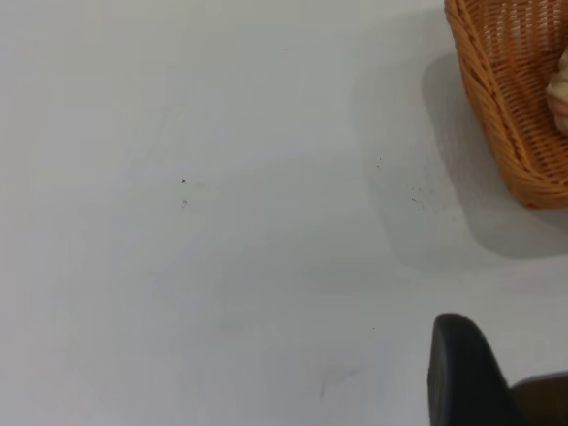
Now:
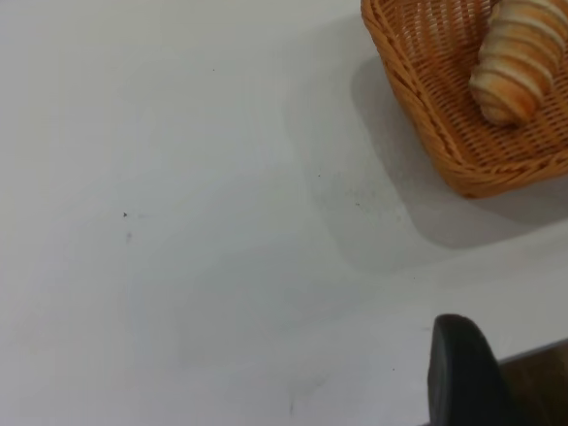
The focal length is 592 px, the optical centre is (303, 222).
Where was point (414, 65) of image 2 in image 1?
[491, 66]
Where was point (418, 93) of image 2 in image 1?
[493, 94]
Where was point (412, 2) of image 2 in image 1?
[497, 2]
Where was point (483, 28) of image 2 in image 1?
[567, 37]
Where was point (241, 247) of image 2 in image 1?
[292, 228]
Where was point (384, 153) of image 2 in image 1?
[447, 152]
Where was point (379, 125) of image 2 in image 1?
[446, 123]
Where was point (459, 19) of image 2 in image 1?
[544, 25]
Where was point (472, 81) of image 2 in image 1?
[549, 89]
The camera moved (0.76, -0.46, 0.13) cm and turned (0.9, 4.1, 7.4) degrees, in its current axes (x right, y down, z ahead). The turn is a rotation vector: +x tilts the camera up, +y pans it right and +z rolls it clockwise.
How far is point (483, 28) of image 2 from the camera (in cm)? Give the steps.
Same point in image 1: (567, 37)
Lens distortion: small
With the camera's turn undone = (567, 37) rotated by (-0.9, -4.1, -7.4) degrees = (492, 23)
Disparity in x = 492 − 483 = 9 px, too small to triangulate
Estimated depth ≈ 52.0 cm
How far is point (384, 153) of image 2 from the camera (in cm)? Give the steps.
Same point in image 1: (447, 152)
Lens distortion: small
With the camera's turn undone = (447, 152) rotated by (-0.9, -4.1, -7.4) degrees = (393, 147)
Disparity in x = 393 − 384 = 9 px, too small to triangulate
Estimated depth ≈ 50.7 cm
